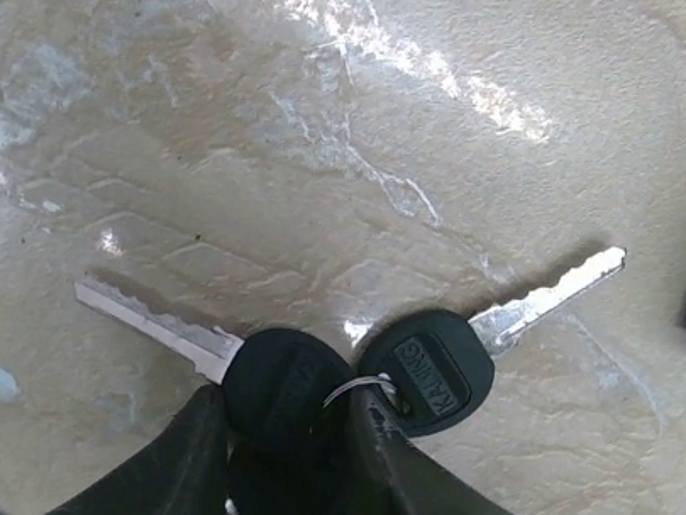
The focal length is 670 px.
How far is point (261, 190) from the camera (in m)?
0.137
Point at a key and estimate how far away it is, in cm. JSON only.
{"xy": [437, 354], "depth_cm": 14.8}
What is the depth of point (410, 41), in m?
0.130
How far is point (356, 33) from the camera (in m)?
0.128
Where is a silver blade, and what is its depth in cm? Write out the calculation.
Location: (497, 326)
Opposite edges: (480, 340), (618, 247)
Span in the image = sqrt((618 - 480)^2 + (340 - 247)^2) = 166 px
Real span: about 3.7 cm
Distance from the camera = focal length * real span / span in the image = 670 * 3.7 / 166 = 14.9 cm
